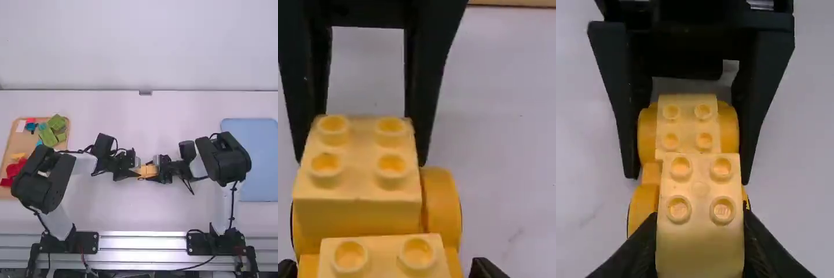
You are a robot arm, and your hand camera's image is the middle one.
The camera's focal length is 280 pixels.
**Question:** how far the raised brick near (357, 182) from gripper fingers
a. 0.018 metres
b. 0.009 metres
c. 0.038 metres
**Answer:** c

